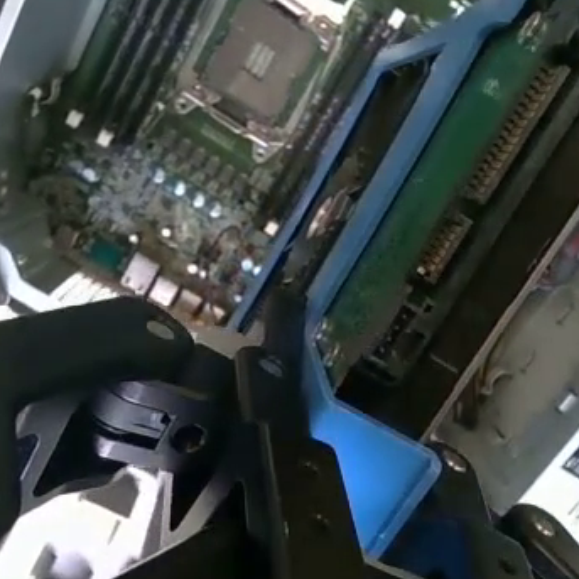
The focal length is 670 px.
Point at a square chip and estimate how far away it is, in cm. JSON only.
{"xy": [262, 64], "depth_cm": 41.6}
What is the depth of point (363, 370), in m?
0.144
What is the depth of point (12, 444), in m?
0.076
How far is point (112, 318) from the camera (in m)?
0.108
